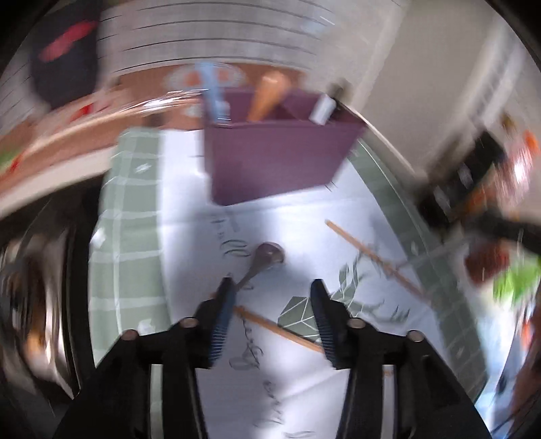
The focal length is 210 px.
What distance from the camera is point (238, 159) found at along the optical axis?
18.0 centimetres

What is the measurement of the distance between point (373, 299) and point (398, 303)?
0.134 ft

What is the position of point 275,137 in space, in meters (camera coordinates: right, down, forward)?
(0.004, -0.081, 0.174)

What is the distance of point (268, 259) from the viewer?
0.679 feet

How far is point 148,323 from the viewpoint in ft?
0.466

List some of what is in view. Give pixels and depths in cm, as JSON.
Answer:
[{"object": "purple utensil caddy", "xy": [277, 162], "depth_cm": 20.3}, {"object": "metal spoon", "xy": [268, 254], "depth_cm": 21.0}, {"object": "thin fork", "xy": [436, 252], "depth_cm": 25.4}]

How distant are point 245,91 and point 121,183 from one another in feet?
0.586

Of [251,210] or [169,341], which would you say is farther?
[251,210]

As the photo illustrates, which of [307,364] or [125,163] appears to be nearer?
[307,364]

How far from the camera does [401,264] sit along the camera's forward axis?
9.48 inches

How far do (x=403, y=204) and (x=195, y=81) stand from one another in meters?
0.378

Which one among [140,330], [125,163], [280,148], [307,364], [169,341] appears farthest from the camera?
[125,163]

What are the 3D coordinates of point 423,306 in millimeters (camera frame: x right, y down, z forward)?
(203, 104, 208)

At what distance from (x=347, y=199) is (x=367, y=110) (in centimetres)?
23.5

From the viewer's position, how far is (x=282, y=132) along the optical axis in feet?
0.558

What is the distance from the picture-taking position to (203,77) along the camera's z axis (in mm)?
146

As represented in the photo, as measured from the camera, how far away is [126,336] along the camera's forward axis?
61 mm

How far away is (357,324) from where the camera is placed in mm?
74
